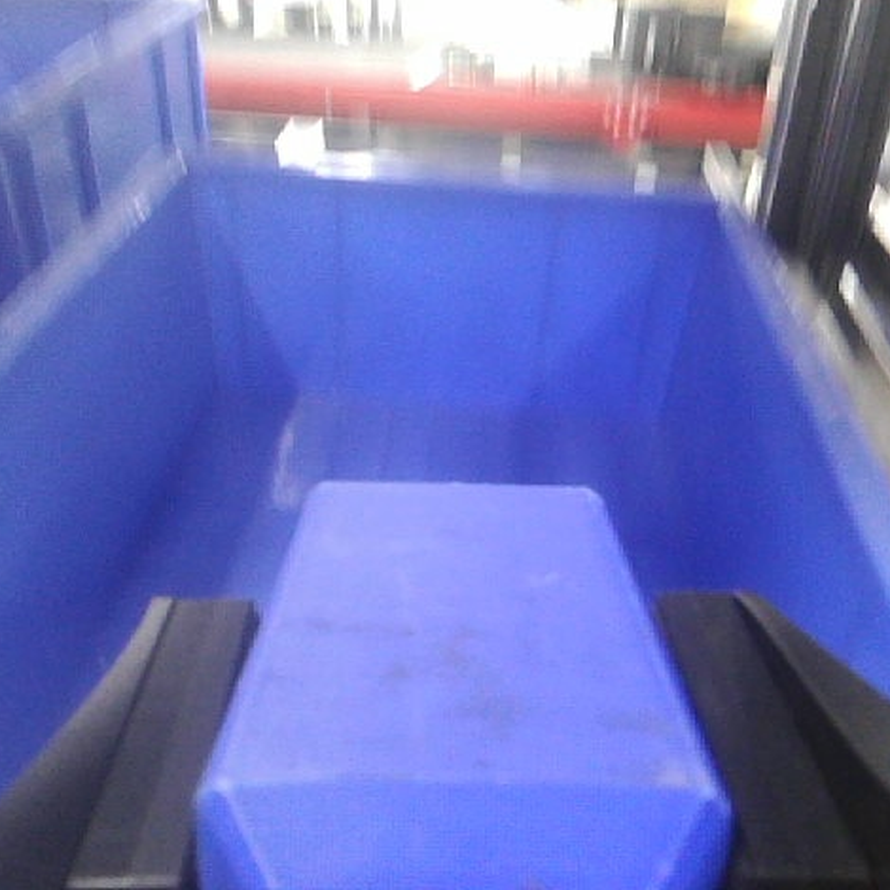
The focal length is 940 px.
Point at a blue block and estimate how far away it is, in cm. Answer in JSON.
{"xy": [455, 682], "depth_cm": 8.3}
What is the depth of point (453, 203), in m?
0.583
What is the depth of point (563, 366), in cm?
63.9
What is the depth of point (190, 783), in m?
0.088
